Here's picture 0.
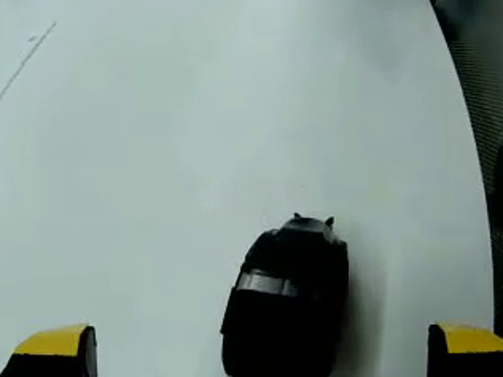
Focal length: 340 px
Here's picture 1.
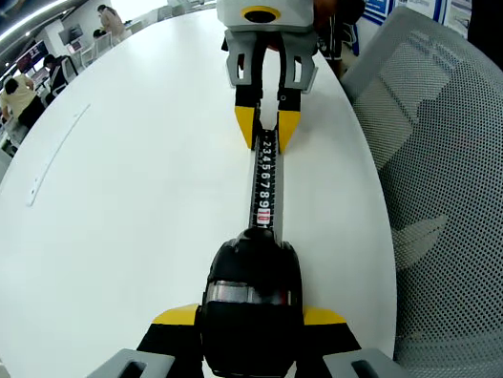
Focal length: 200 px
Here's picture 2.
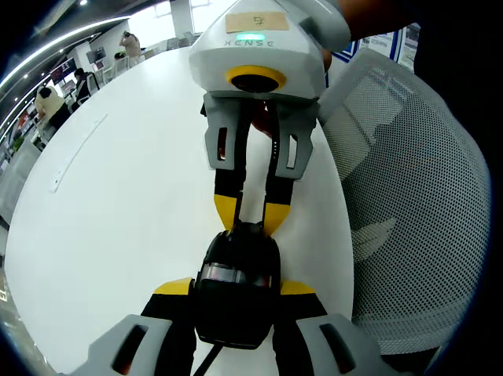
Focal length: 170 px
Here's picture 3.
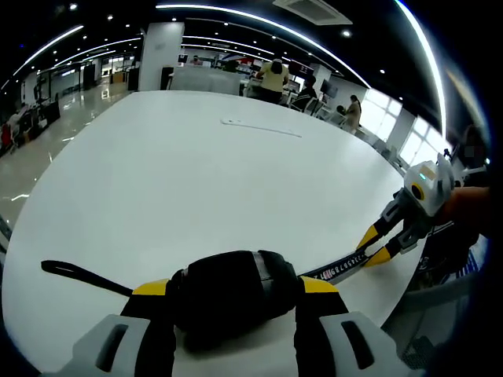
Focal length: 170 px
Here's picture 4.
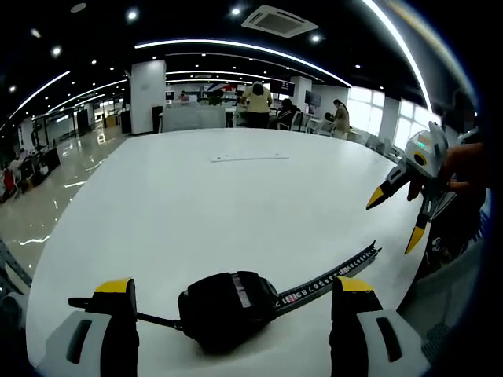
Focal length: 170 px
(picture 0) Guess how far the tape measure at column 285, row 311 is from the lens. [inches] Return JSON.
{"answer_in": 4.6}
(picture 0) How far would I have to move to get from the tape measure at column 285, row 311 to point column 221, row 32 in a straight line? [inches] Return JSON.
{"answer_in": 12.1}
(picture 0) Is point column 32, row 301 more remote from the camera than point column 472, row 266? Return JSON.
{"answer": true}
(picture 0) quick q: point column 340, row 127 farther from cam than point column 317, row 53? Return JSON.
{"answer": false}
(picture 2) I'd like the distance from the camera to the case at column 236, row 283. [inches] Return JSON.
{"answer_in": 2.9}
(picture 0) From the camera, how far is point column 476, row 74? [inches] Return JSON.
{"answer_in": 10.1}
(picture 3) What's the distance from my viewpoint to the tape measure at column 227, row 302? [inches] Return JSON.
{"answer_in": 2.7}
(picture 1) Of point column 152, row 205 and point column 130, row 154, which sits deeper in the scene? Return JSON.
{"answer": "point column 130, row 154"}
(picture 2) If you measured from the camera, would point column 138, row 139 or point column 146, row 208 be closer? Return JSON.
{"answer": "point column 146, row 208"}
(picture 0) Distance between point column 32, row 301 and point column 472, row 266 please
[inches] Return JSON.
{"answer_in": 13.0}
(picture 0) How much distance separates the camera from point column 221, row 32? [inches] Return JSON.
{"answer_in": 13.3}
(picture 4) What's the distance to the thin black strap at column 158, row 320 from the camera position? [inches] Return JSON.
{"answer_in": 5.3}
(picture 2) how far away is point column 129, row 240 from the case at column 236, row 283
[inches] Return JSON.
{"answer_in": 6.4}
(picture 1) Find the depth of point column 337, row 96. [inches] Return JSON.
{"answer_in": 10.9}
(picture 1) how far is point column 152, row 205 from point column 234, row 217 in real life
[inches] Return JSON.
{"answer_in": 3.6}
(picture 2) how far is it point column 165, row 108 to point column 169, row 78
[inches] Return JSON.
{"answer_in": 10.6}
